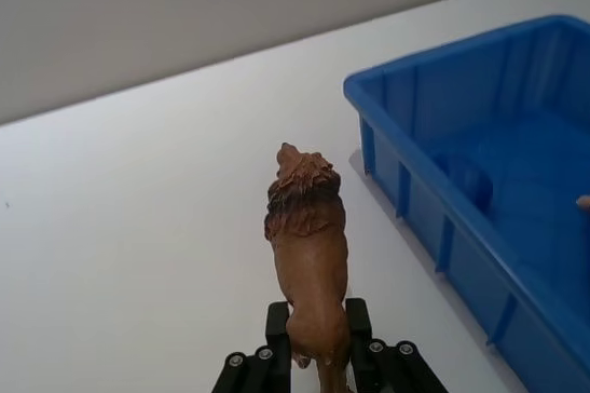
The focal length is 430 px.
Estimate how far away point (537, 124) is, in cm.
32.1
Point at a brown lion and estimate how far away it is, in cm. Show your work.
Position in the image: (306, 216)
Opposite edges: (299, 152), (315, 361)
Apparent span = sqrt((315 - 299)^2 + (361 - 152)^2) = 210 px
Physical span: about 7.8 cm
Distance = focal length * physical span / apparent span = 430 * 7.8 / 210 = 16.0 cm
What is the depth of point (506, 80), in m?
0.312
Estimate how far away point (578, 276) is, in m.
0.224
